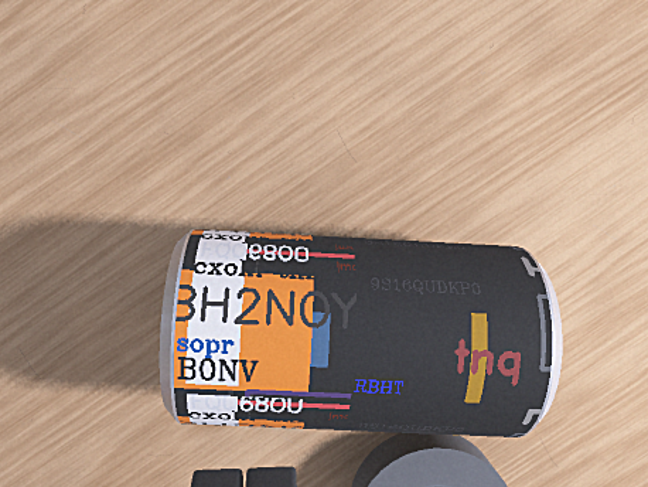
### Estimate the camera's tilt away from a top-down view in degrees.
7°.

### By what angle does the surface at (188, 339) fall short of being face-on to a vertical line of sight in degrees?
7°.

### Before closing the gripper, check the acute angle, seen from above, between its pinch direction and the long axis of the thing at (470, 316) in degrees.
5°.

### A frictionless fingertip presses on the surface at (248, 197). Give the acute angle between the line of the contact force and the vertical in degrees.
0°.

